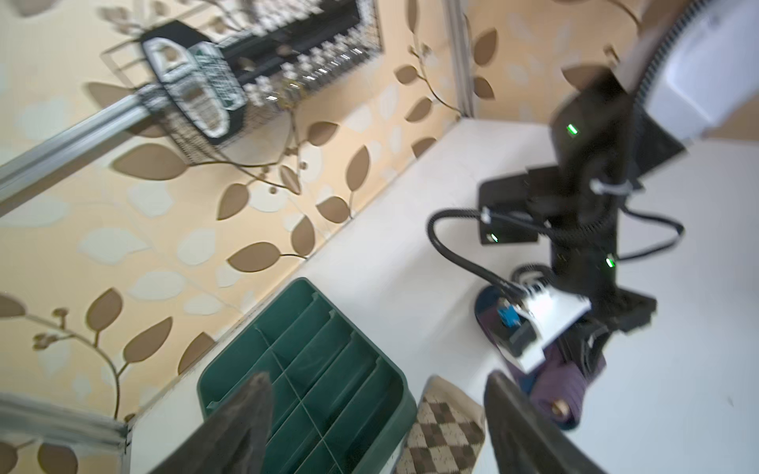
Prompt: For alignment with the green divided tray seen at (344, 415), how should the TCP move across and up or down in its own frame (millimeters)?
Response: Shift 42mm to the left and 253mm down.

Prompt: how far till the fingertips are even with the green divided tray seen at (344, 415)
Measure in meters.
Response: About 0.145m along the axis.

